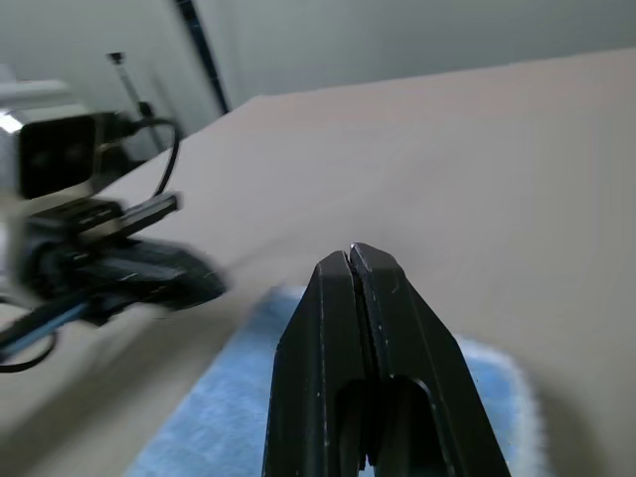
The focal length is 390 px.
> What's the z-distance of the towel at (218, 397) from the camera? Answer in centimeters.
About 22.4 cm.
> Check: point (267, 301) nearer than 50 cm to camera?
Yep.
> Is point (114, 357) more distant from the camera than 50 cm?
Nope.
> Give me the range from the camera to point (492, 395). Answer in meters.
About 0.170 m.
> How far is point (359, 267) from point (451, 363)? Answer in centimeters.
About 2.8 cm.
